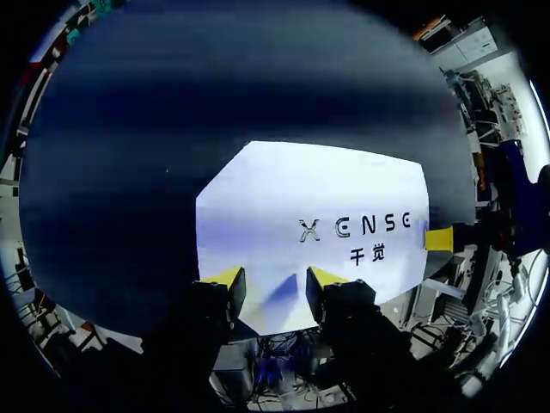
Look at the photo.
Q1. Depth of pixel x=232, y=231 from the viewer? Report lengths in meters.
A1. ~0.108 meters

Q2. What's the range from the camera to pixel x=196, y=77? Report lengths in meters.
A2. ~0.147 meters

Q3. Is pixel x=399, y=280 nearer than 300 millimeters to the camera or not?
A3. yes

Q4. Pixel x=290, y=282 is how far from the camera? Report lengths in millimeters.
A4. ~116 millimeters

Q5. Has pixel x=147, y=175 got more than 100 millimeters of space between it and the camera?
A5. yes

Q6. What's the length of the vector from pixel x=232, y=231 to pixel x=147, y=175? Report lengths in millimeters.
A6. ~106 millimeters

